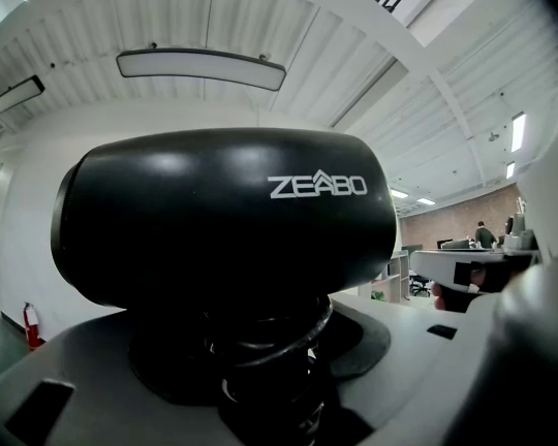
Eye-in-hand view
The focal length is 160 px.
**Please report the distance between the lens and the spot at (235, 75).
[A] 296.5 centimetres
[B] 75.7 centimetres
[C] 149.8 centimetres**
[B]

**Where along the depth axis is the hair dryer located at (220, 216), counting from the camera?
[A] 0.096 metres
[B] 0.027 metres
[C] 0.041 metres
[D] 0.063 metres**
[D]

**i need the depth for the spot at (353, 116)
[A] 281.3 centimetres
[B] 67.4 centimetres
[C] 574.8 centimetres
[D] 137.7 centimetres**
[D]

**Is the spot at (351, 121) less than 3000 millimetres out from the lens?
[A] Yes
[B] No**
[A]

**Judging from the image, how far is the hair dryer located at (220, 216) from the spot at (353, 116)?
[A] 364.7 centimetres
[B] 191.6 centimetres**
[B]

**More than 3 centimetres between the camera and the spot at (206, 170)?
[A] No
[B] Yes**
[B]

